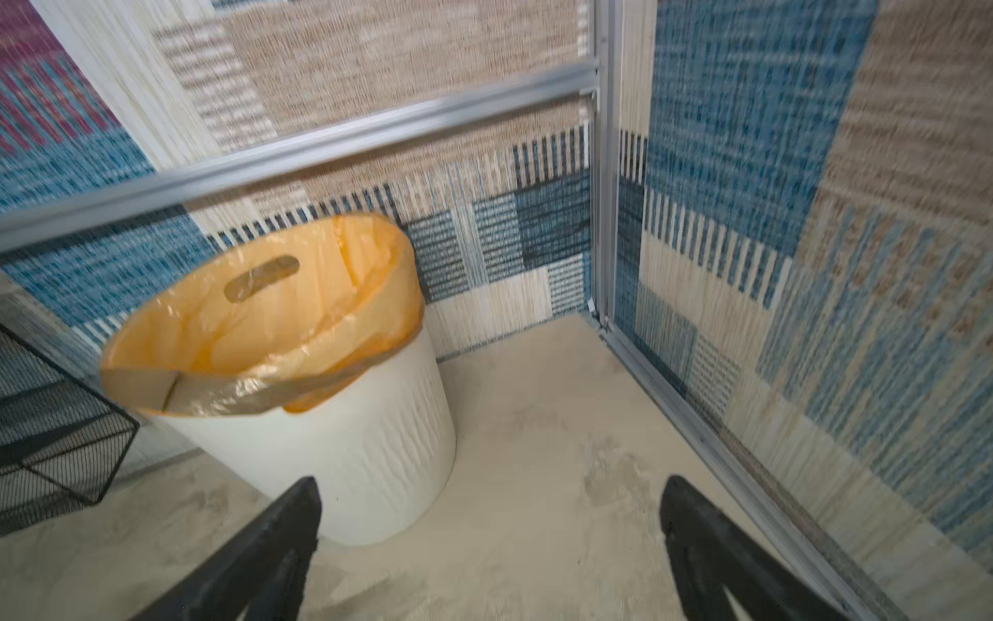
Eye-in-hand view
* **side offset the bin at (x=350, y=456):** Left 5 inches
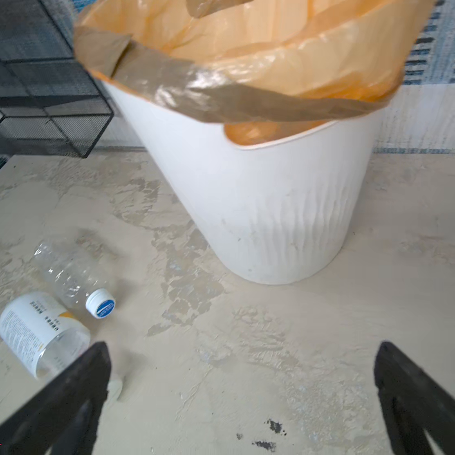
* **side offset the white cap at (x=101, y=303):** Left 8 inches
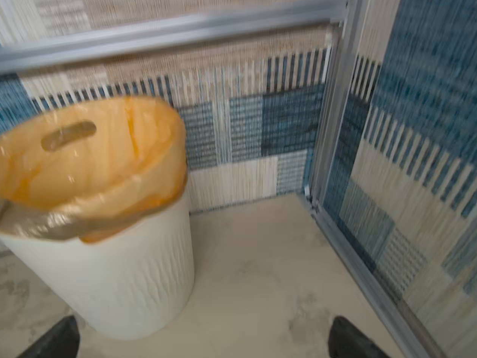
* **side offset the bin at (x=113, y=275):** Left 4 inches
